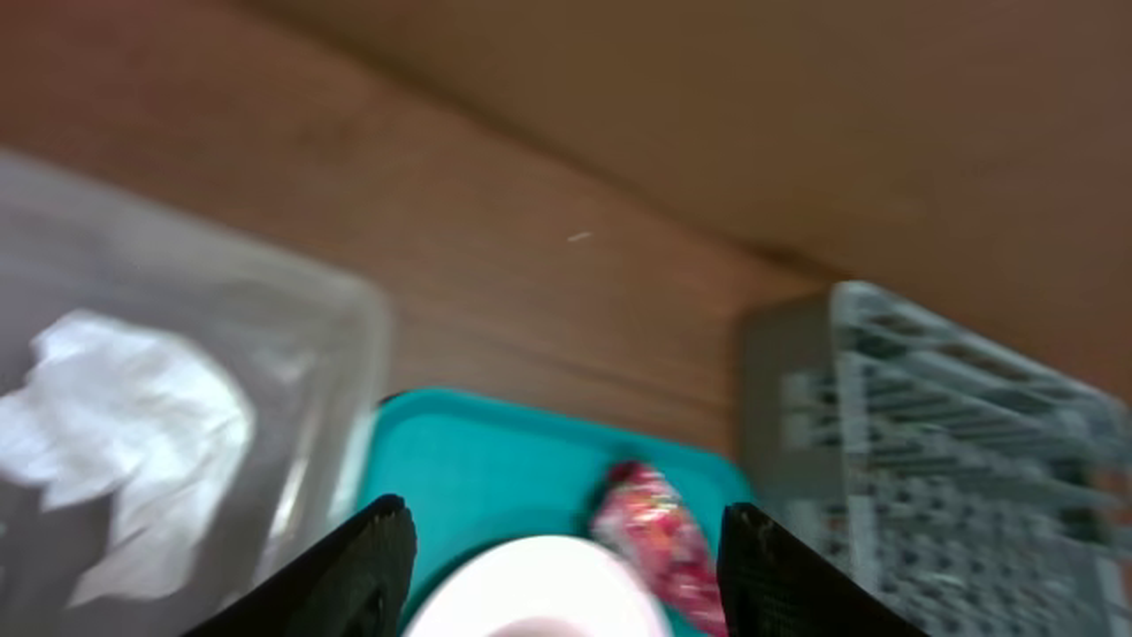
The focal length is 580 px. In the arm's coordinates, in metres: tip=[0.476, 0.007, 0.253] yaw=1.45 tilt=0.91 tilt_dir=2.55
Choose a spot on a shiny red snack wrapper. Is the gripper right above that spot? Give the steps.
Shiny red snack wrapper: at (642, 524)
Where the gripper would land: (322, 515)
Gap right in the picture: about 0.194 m
Gap up in the picture: about -0.004 m
Picture right, in the arm's axes = (cos(yaw), sin(yaw)) = (cos(1.45), sin(1.45)) = (0.121, 0.993)
Picture up, in the arm's axes = (-sin(yaw), cos(yaw)) = (-0.993, 0.121)
Move = gap right * picture right + gap up * picture up = 0.194 * (0.121, 0.993) + (-0.004) * (-0.993, 0.121) = (0.027, 0.192) m
Goal = tip + move = (0.476, 0.007) + (0.027, 0.192) = (0.503, 0.199) m
Length of the move = sqrt(0.027^2 + 0.192^2) = 0.194 m
Lined up (within 0.02 m)? 0.194 >= 0.02, so no
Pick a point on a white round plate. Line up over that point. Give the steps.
White round plate: at (549, 586)
Where the gripper would land: (322, 515)
Gap right in the picture: about 0.133 m
Gap up in the picture: about -0.039 m
Picture right, in the arm's axes = (cos(yaw), sin(yaw)) = (cos(1.45), sin(1.45)) = (0.121, 0.993)
Picture up, in the arm's axes = (-sin(yaw), cos(yaw)) = (-0.993, 0.121)
Move = gap right * picture right + gap up * picture up = 0.133 * (0.121, 0.993) + (-0.039) * (-0.993, 0.121) = (0.055, 0.127) m
Goal = tip + move = (0.476, 0.007) + (0.055, 0.127) = (0.531, 0.134) m
Length of the move = sqrt(0.055^2 + 0.127^2) = 0.138 m
Lined up before the move (within 0.02 m)? 0.138 >= 0.02, so no
